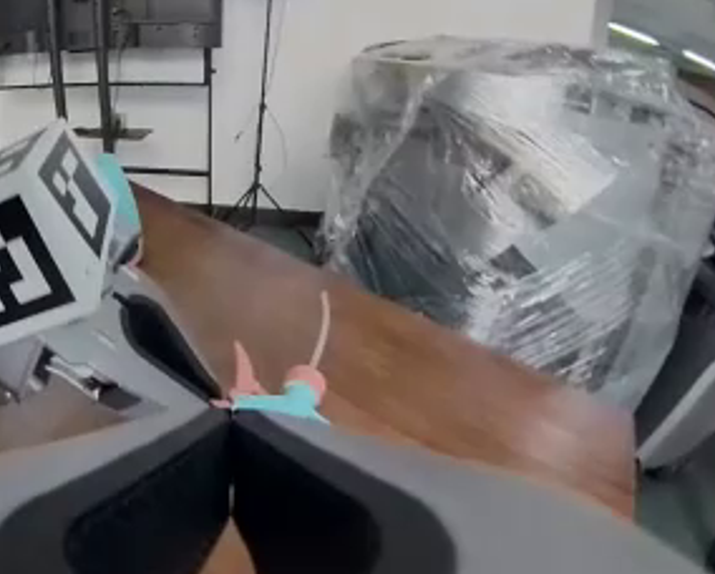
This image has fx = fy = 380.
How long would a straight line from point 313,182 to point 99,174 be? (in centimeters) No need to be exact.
176 centimeters
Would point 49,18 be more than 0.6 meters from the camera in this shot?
yes
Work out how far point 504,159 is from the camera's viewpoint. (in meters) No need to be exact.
0.48 meters
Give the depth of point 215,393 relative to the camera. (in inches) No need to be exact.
10 inches
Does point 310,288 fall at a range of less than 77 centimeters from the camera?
yes
